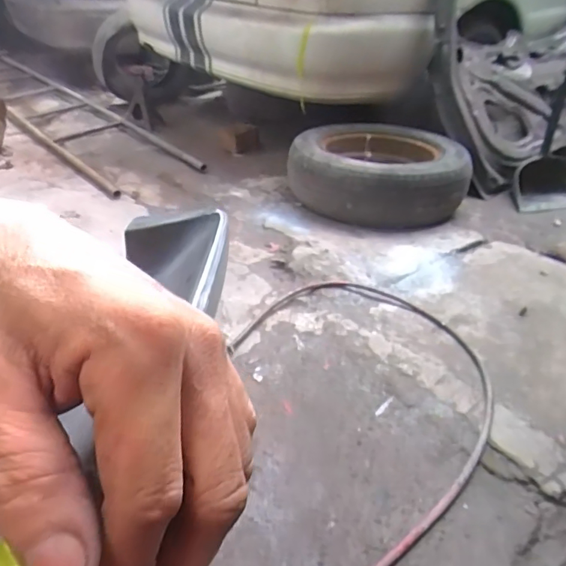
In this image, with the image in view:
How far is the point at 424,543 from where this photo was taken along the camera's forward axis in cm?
69.7

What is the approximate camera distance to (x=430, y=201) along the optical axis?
1409mm

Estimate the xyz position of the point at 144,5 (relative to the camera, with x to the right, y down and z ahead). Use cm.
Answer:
(-60.8, -122.4, 209.7)

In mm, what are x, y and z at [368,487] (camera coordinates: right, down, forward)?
(134, 319, 761)

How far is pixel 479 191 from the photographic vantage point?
5.688 feet

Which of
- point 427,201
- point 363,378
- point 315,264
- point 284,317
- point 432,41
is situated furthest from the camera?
point 432,41

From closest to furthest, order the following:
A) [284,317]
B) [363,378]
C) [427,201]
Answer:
[363,378] < [284,317] < [427,201]

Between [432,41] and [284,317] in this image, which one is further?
[432,41]

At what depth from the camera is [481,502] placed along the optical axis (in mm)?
758

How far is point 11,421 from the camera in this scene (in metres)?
0.129

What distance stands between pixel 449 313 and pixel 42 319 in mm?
1069

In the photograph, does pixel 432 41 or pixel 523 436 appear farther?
pixel 432 41

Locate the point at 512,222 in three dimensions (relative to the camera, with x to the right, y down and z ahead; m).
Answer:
(0.760, -0.199, 1.602)

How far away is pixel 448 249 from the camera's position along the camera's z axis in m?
1.346

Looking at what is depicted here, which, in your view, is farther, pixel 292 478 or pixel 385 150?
pixel 385 150

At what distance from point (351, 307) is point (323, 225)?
0.411 m

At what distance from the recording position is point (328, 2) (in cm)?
154.3

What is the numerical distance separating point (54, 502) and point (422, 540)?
70.6cm

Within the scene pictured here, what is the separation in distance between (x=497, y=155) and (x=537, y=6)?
2.742 feet

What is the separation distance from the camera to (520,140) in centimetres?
179.1

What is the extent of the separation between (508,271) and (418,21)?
3.061 feet

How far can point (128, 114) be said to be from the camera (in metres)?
2.412

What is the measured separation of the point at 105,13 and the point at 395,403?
2519mm
